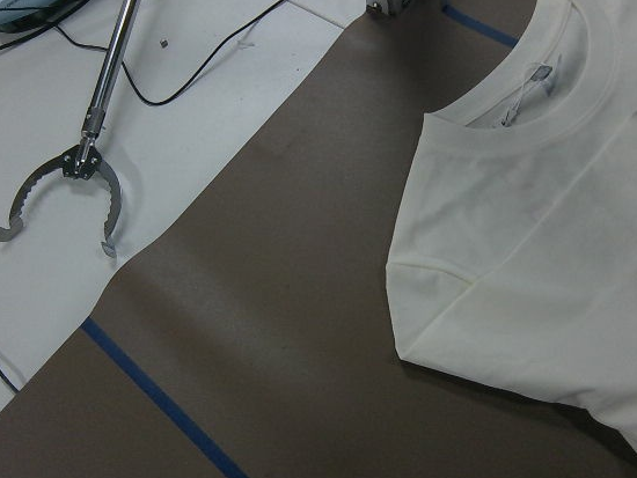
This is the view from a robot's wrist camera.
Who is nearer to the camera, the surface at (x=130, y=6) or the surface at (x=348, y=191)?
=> surface at (x=348, y=191)
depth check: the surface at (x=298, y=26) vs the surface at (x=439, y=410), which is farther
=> surface at (x=298, y=26)
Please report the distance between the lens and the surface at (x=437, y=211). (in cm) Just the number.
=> 40
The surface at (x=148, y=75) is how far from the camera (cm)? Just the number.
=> 66
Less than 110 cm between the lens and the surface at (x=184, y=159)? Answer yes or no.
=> yes
